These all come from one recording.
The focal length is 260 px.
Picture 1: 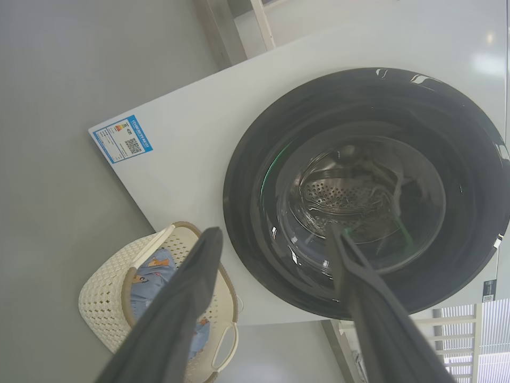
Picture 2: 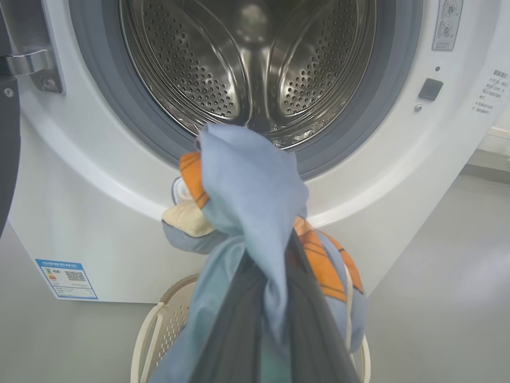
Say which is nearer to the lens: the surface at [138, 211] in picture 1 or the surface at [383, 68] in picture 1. surface at [383, 68] in picture 1
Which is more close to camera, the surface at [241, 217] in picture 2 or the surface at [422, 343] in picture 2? surface at [241, 217] in picture 2
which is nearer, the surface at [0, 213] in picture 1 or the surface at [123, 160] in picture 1 surface at [0, 213] in picture 1
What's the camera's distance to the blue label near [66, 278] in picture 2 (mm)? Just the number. 439
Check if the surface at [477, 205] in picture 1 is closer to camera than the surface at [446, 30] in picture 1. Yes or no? No.
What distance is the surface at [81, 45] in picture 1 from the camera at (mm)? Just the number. 595
